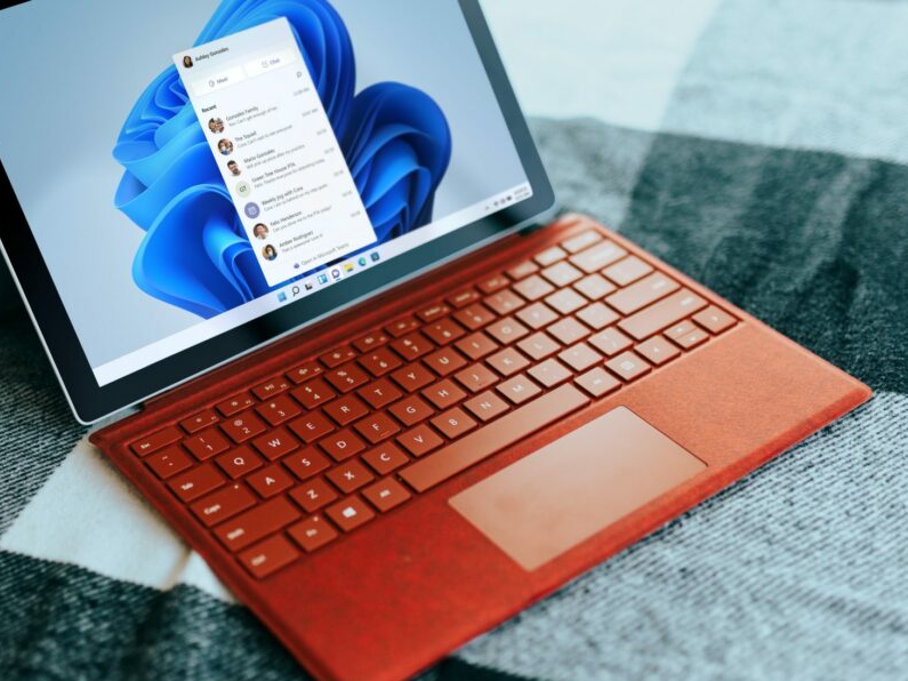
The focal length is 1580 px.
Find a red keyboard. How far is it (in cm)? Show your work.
Pixel: (423, 400)
Edges: (185, 505), (679, 286)
Span in the image = sqrt((679 - 185)^2 + (505 - 286)^2) = 540 px
Actual span: about 24.8 cm
Distance from the camera = focal length * actual span / span in the image = 1580 * 24.8 / 540 = 72.6 cm
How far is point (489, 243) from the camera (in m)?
0.816
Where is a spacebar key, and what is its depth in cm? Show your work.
Pixel: (492, 437)
Edges: (408, 482), (581, 393)
Span in the image = sqrt((581 - 408)^2 + (482 - 393)^2) = 195 px
Actual span: about 8.7 cm
Distance from the camera = focal length * actual span / span in the image = 1580 * 8.7 / 195 = 70.5 cm
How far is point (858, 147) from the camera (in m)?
0.907
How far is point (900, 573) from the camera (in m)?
0.651
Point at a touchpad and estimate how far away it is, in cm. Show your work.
Pixel: (576, 486)
Edges: (477, 527), (676, 445)
Span in the image = sqrt((676 - 477)^2 + (527 - 445)^2) = 215 px
Actual span: about 9.2 cm
Distance from the camera = focal length * actual span / span in the image = 1580 * 9.2 / 215 = 67.6 cm
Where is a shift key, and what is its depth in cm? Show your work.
Pixel: (663, 314)
Edges: (624, 330), (699, 297)
Span in the image = sqrt((699 - 624)^2 + (330 - 297)^2) = 82 px
Actual span: about 4.0 cm
Distance from the camera = focal length * actual span / span in the image = 1580 * 4.0 / 82 = 77.1 cm
